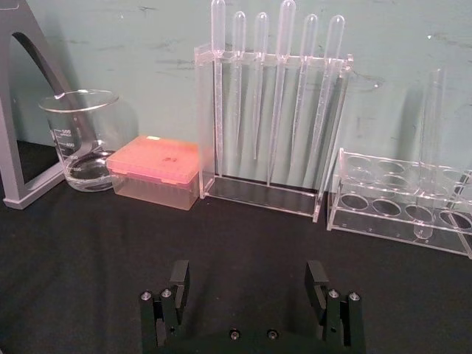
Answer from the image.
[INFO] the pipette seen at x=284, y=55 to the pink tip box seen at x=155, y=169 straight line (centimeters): 19.8
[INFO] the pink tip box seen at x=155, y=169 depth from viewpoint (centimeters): 35.3
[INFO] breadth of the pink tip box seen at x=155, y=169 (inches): 4.6
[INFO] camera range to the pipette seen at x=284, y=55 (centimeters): 31.4
